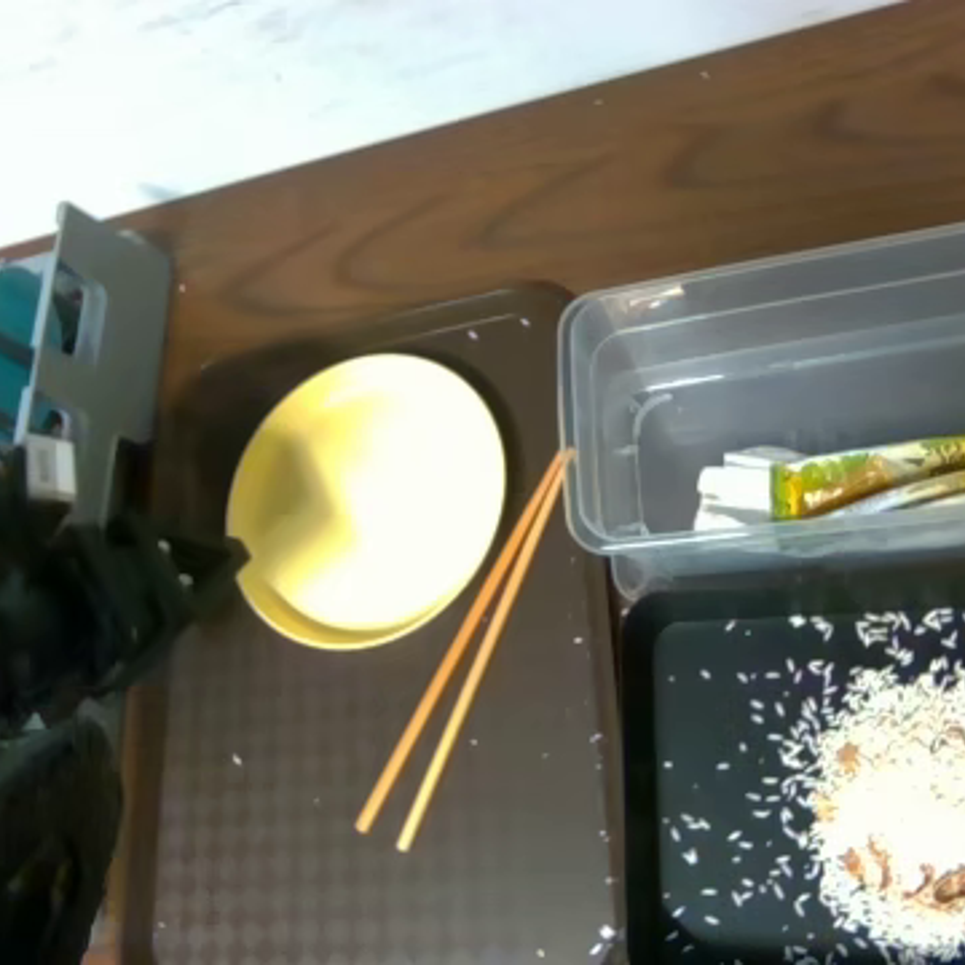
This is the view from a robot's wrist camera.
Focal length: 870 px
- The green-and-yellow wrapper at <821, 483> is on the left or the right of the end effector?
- right
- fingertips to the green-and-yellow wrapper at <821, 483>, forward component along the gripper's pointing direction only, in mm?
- 317 mm
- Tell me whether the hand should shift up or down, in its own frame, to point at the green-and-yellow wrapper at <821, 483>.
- down
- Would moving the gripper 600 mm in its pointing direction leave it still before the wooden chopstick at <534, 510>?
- nope
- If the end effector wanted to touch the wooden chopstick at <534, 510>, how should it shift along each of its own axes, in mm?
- left: 3 mm, down: 156 mm, forward: 382 mm
